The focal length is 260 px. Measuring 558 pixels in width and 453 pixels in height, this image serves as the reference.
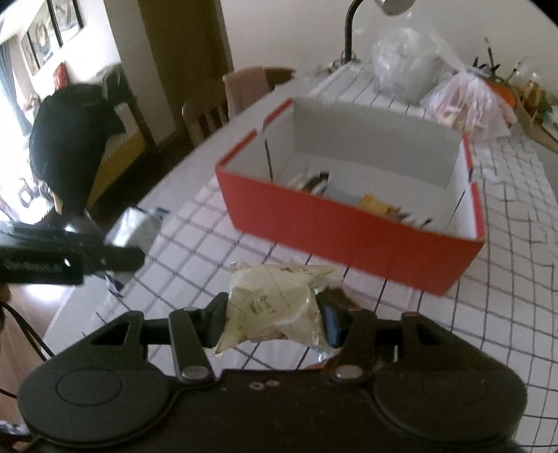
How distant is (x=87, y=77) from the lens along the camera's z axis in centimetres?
145.1

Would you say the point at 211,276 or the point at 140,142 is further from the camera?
the point at 140,142

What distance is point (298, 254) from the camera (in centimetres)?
31.1

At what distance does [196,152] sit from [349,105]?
0.315 metres

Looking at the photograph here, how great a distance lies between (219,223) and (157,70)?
205.3 centimetres

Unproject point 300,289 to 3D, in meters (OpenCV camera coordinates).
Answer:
(0.013, 0.025, 0.125)

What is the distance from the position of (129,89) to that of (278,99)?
1577mm

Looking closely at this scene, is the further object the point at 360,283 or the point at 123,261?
the point at 360,283

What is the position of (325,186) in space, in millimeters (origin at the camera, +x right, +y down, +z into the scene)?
(75, -74, 368)

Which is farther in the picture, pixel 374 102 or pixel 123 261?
pixel 374 102

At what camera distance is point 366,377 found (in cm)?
5.3

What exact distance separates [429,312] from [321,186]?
22.1cm

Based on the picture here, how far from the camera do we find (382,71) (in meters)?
0.546

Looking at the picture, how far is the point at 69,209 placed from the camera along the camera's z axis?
1.331 meters

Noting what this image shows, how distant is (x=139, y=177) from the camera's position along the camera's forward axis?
1.779 meters

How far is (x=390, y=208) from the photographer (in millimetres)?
311

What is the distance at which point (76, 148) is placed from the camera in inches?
46.00

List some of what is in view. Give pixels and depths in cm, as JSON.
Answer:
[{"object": "pale beige snack packet", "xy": [275, 307], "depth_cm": 12.4}, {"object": "red box", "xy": [348, 229], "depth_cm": 23.3}]
